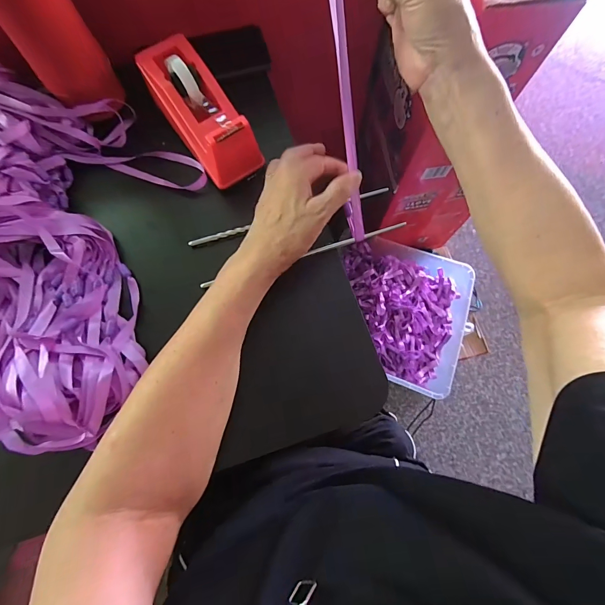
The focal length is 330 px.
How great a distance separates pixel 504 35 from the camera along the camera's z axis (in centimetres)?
33.2

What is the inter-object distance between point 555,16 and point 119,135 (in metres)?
0.48

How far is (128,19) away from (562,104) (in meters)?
1.78

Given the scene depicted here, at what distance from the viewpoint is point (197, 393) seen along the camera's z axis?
264mm

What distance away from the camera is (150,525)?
0.797 feet

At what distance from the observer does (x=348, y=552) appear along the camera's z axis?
0.24 m

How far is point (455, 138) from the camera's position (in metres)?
0.29

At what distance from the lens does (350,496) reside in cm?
29.2

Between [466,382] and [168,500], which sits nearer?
[168,500]

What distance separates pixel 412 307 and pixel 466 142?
47.6cm

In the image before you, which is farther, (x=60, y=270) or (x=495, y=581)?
(x=60, y=270)

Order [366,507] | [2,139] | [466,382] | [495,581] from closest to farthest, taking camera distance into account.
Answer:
[495,581], [366,507], [2,139], [466,382]

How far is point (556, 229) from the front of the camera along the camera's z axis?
0.27 m

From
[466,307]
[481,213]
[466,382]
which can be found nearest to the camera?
[481,213]

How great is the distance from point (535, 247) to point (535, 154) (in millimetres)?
76

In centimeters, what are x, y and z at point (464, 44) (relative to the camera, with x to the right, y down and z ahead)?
(12.4, -19.7, 24.9)

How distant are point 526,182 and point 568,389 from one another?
165 millimetres

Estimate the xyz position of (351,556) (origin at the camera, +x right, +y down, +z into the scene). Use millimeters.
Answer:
(34, 177, 236)

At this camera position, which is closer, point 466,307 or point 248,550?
point 248,550

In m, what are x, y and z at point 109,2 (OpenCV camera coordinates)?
(-0.229, -0.356, 0.390)

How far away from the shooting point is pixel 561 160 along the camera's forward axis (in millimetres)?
1390

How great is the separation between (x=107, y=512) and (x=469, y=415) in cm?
108.7

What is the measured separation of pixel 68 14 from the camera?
0.32 m
